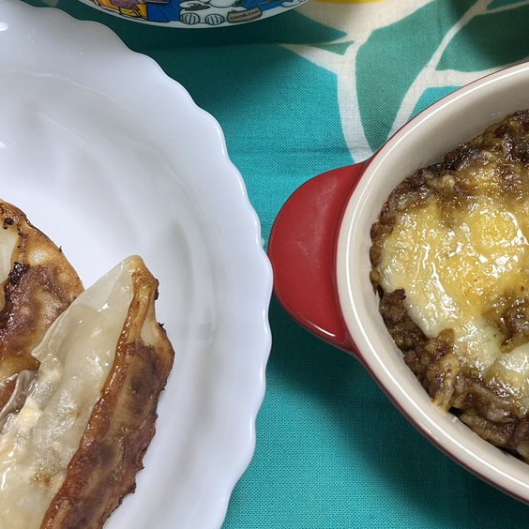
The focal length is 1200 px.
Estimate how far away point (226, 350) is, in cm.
32.0
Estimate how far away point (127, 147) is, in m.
0.343
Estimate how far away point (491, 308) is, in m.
0.307
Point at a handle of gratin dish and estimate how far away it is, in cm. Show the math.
Location: (312, 253)
Edge pixels: (309, 330), (317, 176)
Size in the image = sqrt((317 - 309)^2 + (330 - 176)^2) = 154 px
Actual size ≈ 4.1 cm
Distance = focal length * actual size / size in the image = 1200 * 4.1 / 154 = 31.9 cm
